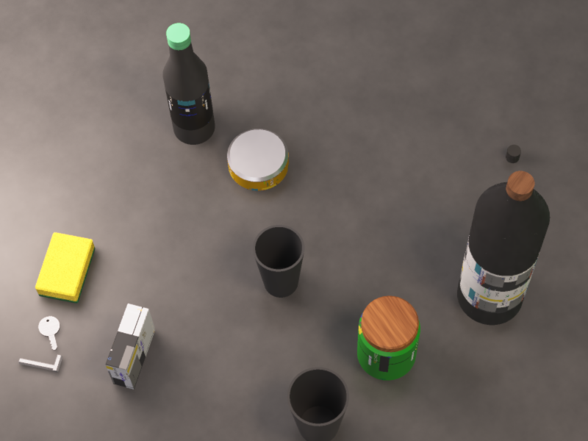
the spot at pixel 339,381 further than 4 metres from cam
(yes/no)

No

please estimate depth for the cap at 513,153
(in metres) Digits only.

1.82

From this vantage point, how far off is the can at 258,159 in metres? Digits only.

1.81

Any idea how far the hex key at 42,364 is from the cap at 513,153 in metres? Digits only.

0.70

